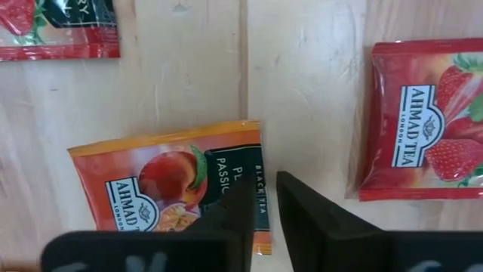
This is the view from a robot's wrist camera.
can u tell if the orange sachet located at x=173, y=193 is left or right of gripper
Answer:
Left.
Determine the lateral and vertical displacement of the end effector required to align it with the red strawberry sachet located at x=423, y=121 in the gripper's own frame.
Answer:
2.2 inches right, 1.2 inches up.
